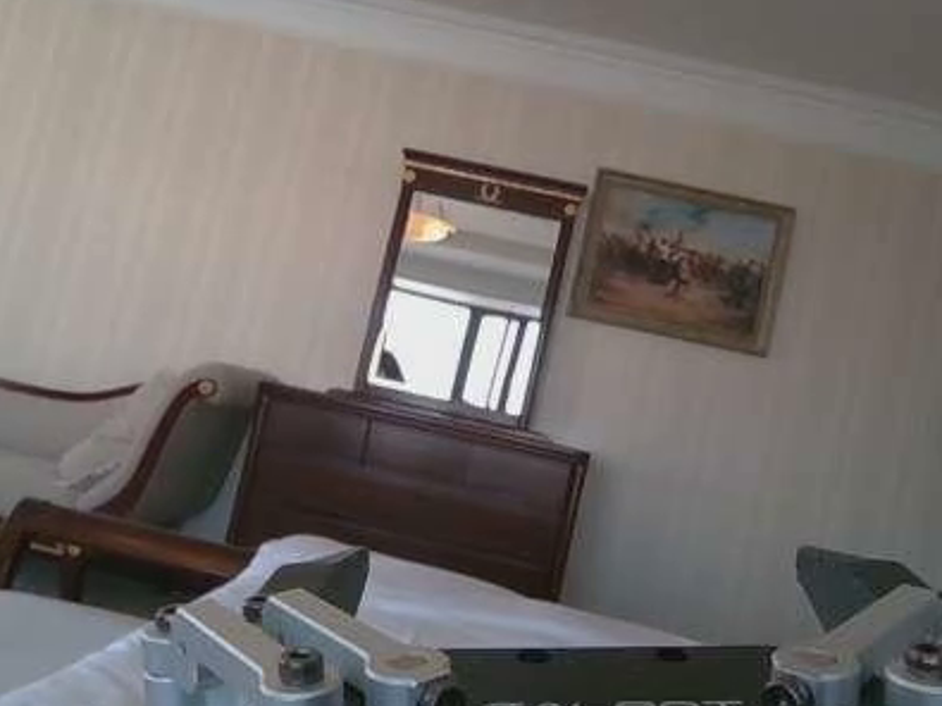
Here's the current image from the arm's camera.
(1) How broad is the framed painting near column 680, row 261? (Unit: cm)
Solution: About 80.6 cm.
